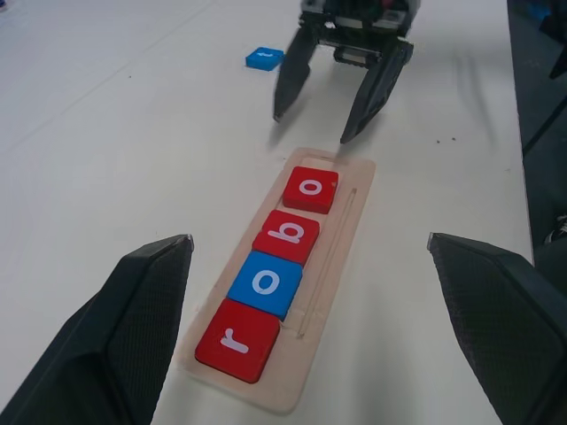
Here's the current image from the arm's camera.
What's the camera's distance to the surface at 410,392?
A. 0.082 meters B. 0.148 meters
B
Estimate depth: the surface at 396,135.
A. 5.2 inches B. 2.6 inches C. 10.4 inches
C
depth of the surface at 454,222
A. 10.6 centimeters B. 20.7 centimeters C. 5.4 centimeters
B
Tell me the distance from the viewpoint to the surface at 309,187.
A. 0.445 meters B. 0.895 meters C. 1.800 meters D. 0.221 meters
D
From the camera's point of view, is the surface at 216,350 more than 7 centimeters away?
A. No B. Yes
B
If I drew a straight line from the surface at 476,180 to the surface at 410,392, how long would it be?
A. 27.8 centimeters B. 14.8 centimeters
B
